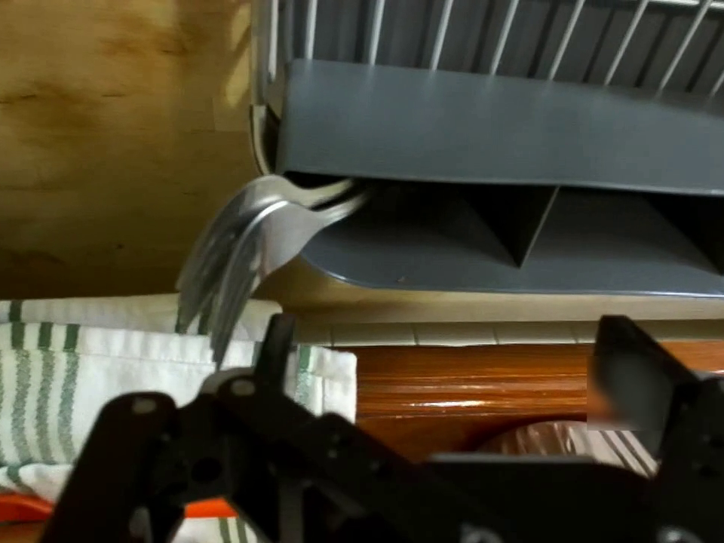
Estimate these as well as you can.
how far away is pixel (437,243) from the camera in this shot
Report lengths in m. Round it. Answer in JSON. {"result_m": 0.24}
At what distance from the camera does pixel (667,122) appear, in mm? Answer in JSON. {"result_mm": 254}
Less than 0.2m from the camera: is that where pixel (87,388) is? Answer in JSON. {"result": false}
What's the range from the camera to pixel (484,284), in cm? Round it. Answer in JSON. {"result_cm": 23}
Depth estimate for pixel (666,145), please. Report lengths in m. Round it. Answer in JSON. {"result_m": 0.23}
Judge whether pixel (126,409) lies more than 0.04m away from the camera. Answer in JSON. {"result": true}
